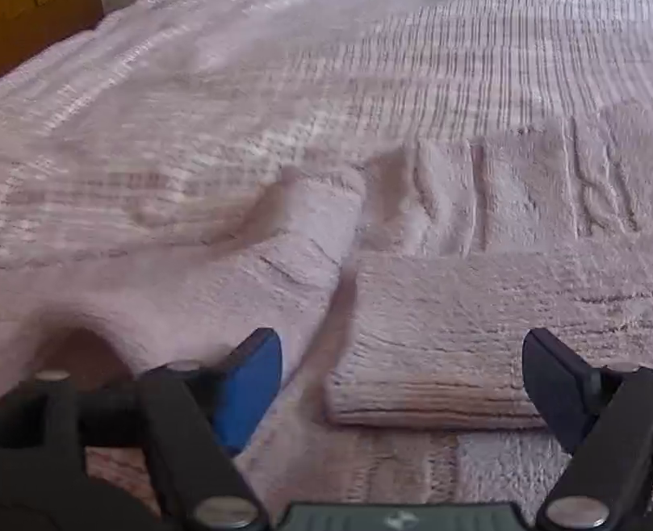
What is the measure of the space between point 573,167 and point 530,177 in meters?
0.022

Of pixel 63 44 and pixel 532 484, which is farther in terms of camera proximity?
pixel 63 44

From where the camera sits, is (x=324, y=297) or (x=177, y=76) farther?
(x=177, y=76)

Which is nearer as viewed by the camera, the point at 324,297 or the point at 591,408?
the point at 591,408

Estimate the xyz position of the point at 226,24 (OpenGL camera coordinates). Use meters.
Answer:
(-0.116, 0.263, -0.623)

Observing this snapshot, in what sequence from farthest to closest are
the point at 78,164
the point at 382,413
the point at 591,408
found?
the point at 78,164 → the point at 382,413 → the point at 591,408

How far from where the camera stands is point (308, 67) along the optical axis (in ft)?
1.430

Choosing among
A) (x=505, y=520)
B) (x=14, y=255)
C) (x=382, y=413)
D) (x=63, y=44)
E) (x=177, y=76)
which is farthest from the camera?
(x=63, y=44)

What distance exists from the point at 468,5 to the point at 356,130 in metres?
0.271

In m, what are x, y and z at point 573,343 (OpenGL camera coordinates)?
(0.080, -0.027, -0.185)

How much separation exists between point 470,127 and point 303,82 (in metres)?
0.149

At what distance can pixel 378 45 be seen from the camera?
46.0 cm

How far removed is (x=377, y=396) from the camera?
0.606ft

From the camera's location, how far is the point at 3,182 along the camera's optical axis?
377 millimetres

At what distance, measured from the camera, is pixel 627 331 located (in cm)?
18.4

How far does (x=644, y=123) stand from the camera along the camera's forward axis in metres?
0.277

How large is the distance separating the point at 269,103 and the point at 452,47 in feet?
0.481

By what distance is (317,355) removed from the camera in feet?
0.671

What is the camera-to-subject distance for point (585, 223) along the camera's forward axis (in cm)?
23.6

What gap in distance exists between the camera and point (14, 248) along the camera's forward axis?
31.0cm

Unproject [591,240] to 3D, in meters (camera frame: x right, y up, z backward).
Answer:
(0.105, 0.009, -0.223)

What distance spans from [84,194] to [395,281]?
0.696 feet

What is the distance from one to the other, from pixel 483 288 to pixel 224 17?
0.558m
